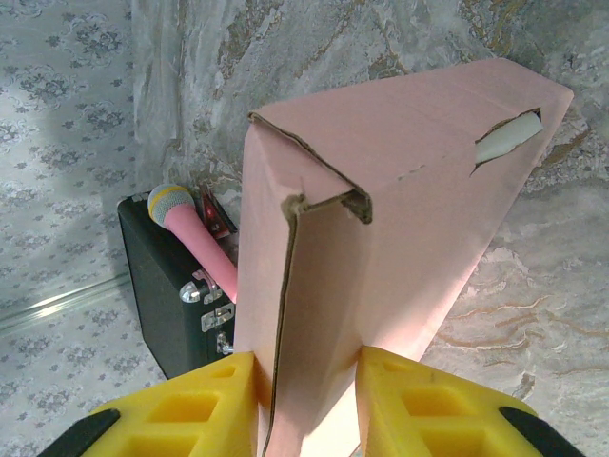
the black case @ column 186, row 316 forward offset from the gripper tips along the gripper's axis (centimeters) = 25.0
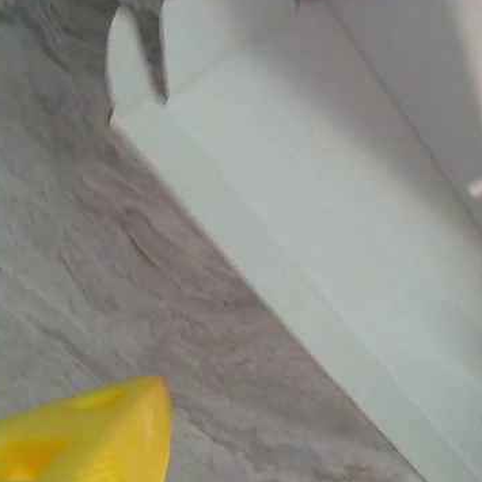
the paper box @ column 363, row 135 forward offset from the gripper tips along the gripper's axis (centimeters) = 17.9
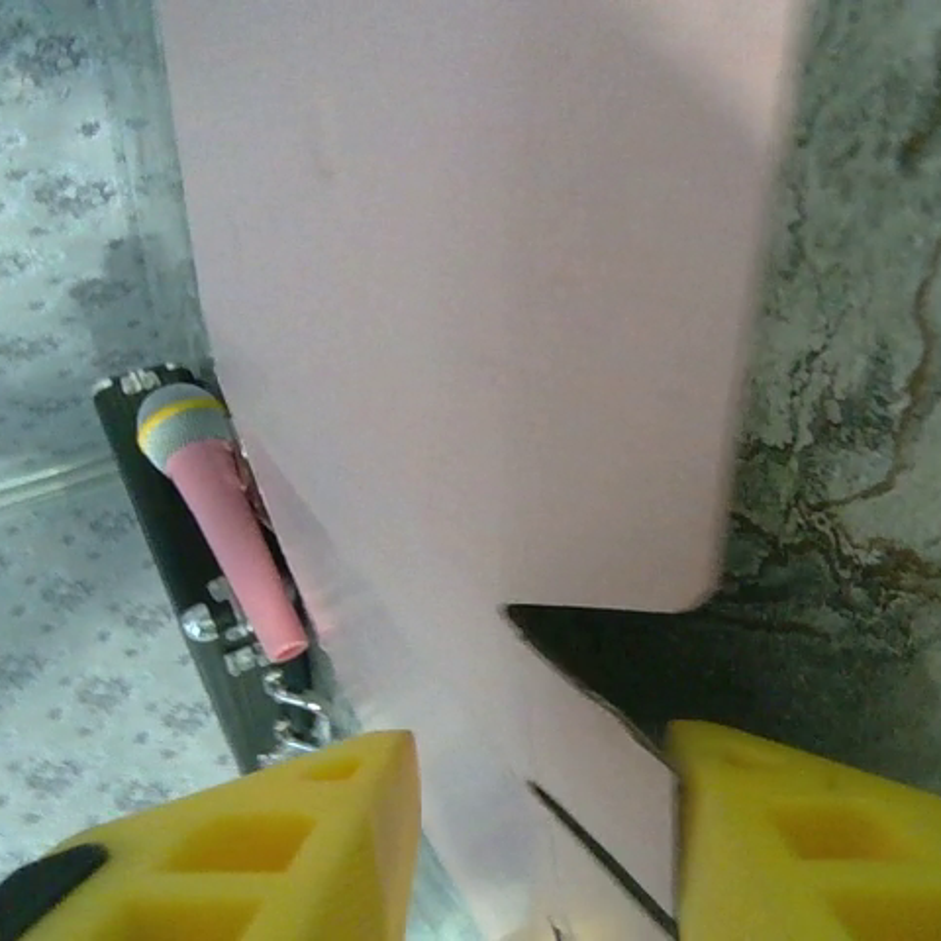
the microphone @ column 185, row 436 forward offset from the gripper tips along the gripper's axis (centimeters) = 33.0
